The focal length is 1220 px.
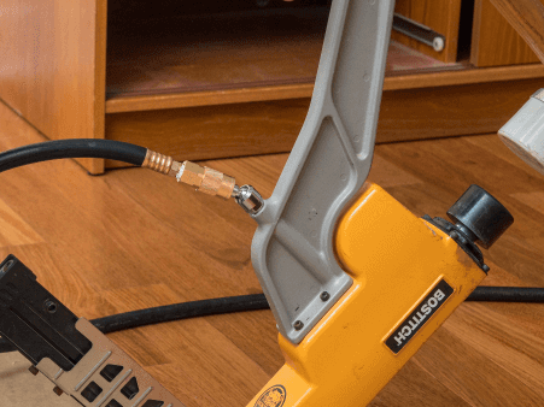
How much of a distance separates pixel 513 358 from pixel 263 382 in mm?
329

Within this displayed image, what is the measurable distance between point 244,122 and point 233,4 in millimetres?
592

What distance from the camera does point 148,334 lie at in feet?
5.04

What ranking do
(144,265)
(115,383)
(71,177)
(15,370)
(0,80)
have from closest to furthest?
(115,383)
(15,370)
(144,265)
(71,177)
(0,80)

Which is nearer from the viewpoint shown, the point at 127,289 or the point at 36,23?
the point at 127,289

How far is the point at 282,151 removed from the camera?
7.48 ft

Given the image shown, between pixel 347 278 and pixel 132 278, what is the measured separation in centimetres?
66

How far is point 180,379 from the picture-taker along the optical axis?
1422mm

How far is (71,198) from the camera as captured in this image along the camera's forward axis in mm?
1987

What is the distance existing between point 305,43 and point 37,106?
56 cm

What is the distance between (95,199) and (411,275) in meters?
0.97

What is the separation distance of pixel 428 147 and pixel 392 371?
1.23 metres

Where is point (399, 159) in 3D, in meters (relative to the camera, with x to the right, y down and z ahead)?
(0.23, -0.08, 2.25)

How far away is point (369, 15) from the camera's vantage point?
1084 mm

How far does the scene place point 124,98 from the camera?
208cm

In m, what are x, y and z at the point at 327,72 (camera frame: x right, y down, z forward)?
(0.05, -0.11, 1.07)

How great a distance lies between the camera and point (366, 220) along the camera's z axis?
109cm

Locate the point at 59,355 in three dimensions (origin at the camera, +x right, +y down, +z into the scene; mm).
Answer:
(-182, 131, 1032)

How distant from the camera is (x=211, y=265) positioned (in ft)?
5.77

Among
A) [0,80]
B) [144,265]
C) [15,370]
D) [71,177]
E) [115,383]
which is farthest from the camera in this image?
[0,80]

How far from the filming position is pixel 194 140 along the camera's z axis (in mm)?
2196

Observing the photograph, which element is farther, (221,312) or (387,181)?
(387,181)

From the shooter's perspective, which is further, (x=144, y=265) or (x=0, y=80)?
(x=0, y=80)
